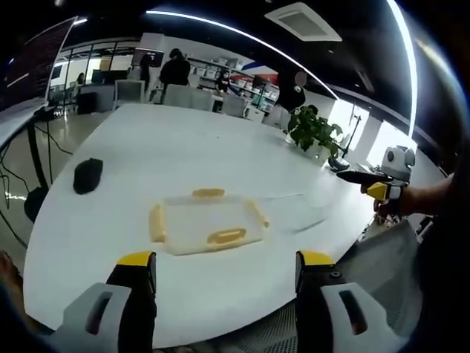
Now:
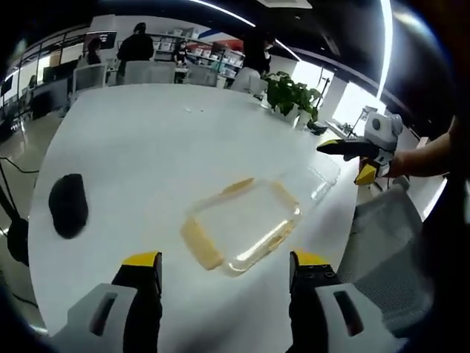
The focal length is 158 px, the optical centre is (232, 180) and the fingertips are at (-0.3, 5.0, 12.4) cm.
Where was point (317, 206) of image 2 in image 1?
[293, 234]
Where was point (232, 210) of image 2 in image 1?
[196, 211]
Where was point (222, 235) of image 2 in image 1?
[176, 225]
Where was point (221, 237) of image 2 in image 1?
[175, 226]
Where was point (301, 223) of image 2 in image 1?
[263, 242]
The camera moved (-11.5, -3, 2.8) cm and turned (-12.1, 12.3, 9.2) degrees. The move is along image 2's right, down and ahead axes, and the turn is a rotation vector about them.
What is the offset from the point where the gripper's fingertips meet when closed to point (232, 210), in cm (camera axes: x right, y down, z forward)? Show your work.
Match in image 1: (196, 211)
Lens distortion: small
Without the rotation = (196, 211) rotated by (12.1, -12.3, -9.2) degrees = (162, 187)
Shift in x = 162 - 232 = -70 px
Pixels from centre = 162 - 232 = -70 px
Depth = (focal length * move right - pixels from centre * move ahead) / shift = (158 * (-11.5) - (-70) * 2.8) / (-70) = (-1817 - (-196)) / (-70) = -1621 / (-70) = 23.2 cm
Right of the camera = (x - centre x) * depth / focal length = (232 - 232) * 23.2 / 158 = 0.0 cm
Down from the camera = (y - centre y) * depth / focal length = (210 - 180) * 23.2 / 158 = 4.4 cm
From the fingertips = (right, down, depth) - fingertips = (0.0, 4.4, 23.2) - (-0.3, 5.0, 12.4) = (0.3, -0.6, 10.8) cm
Between the fingers? no
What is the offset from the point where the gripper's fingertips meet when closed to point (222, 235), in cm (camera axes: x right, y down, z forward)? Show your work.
Match in image 1: (176, 225)
Lens distortion: small
Without the rotation = (176, 225) rotated by (12.1, -12.3, -9.2) degrees = (144, 205)
Shift in x = 144 - 222 = -78 px
Pixels from centre = 144 - 232 = -88 px
Depth = (focal length * move right - pixels from centre * move ahead) / shift = (158 * (-11.5) - (-88) * 2.8) / (-78) = (-1817 - (-246.4)) / (-78) = -1570.6 / (-78) = 20.1 cm
Right of the camera ≈ -1.4 cm
Down from the camera ≈ 7.4 cm
From the fingertips = (right, down, depth) - fingertips = (-1.4, 7.4, 20.1) - (-0.3, 5.0, 12.4) = (-1.1, 2.4, 7.7) cm
Between the fingers? no
